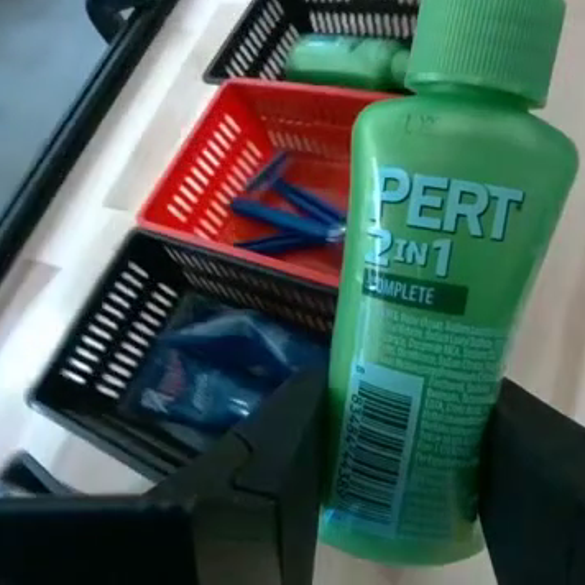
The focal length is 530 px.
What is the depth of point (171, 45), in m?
0.47
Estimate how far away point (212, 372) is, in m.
0.29
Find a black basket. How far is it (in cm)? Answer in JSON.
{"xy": [245, 59], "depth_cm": 37.0}
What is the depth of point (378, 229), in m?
0.08
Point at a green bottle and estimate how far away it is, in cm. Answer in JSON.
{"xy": [464, 165], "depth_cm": 7.5}
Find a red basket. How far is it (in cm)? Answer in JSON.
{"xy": [267, 117], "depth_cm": 34.4}
